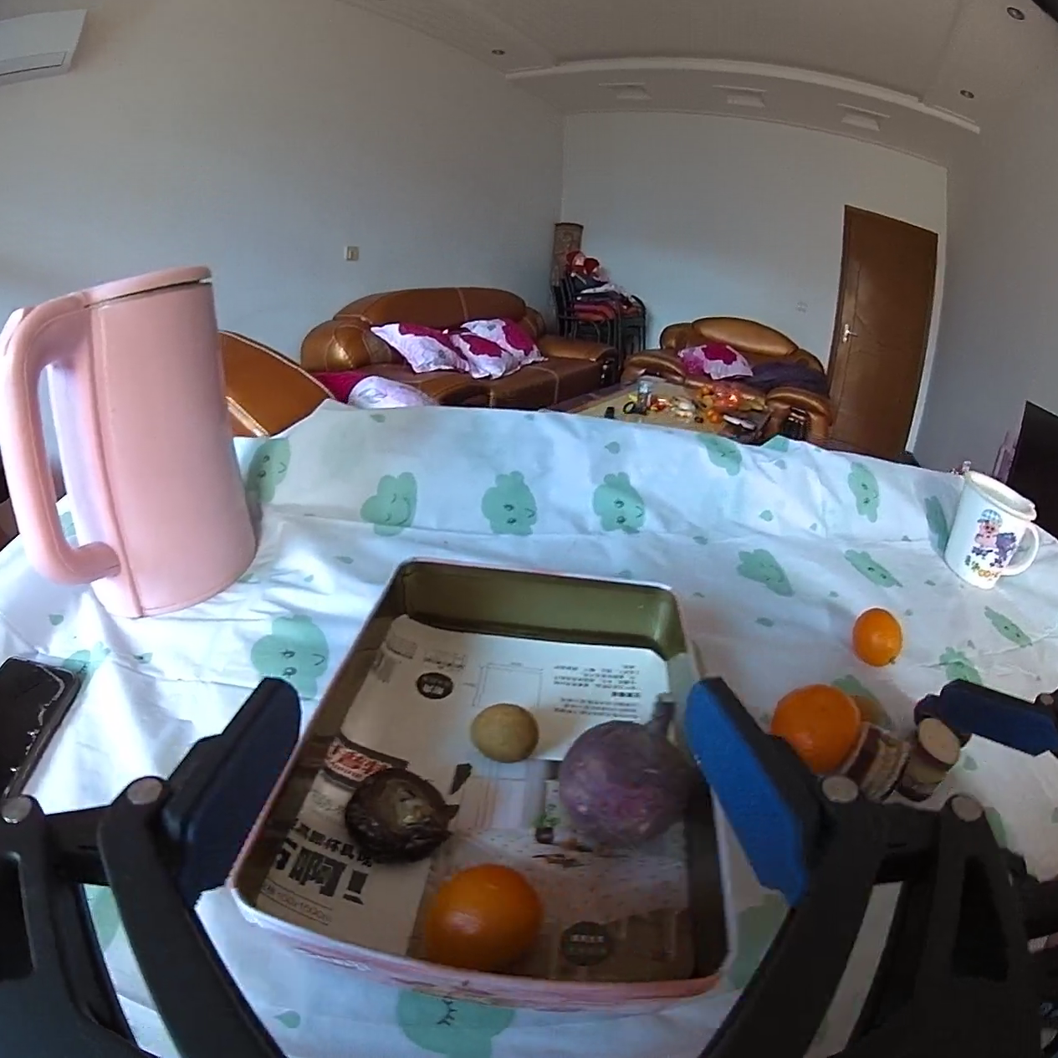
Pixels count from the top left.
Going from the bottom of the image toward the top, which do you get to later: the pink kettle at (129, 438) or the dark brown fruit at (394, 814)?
the pink kettle
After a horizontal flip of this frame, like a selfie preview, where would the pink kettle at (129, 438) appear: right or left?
right
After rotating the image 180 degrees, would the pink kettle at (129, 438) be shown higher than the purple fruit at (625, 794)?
no
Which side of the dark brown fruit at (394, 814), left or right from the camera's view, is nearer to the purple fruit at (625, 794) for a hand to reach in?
right
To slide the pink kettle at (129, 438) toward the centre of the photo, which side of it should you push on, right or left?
left
